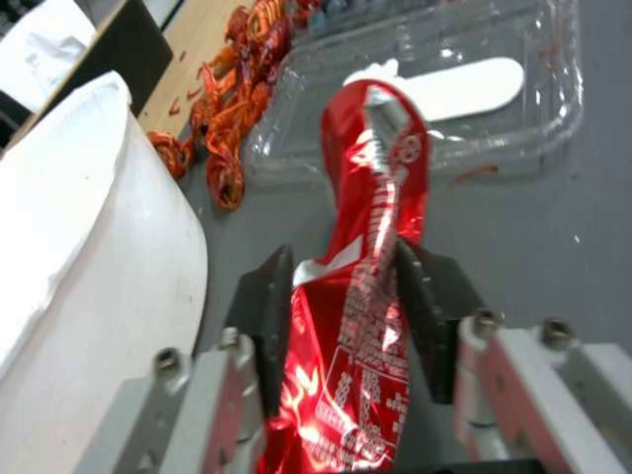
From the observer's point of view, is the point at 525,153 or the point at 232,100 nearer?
the point at 525,153

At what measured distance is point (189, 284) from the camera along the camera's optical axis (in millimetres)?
198

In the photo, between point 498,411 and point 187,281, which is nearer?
point 498,411

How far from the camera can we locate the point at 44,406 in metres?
0.13

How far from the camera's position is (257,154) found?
250mm

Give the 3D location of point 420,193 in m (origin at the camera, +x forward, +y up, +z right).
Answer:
(0.127, 0.014, 0.041)

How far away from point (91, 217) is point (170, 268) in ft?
0.18

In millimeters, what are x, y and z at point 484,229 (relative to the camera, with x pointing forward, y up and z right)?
(152, 4, 80)

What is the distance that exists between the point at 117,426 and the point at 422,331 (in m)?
0.08

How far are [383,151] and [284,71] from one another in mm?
188

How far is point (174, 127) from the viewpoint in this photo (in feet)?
1.26

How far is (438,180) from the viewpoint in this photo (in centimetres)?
17.5

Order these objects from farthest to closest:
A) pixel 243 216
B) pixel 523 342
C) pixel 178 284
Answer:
pixel 243 216
pixel 178 284
pixel 523 342

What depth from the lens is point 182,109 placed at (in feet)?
1.30

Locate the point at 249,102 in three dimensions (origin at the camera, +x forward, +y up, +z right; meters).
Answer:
(0.276, 0.090, -0.058)

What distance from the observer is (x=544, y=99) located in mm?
164

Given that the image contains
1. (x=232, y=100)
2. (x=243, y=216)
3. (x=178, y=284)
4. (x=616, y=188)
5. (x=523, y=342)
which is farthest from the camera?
(x=232, y=100)

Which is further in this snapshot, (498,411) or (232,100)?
(232,100)

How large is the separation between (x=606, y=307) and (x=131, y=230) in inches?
8.11

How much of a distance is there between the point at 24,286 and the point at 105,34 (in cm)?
28.0

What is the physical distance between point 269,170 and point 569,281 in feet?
0.60

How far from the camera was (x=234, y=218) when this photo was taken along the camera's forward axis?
0.792ft

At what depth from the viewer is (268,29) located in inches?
11.55
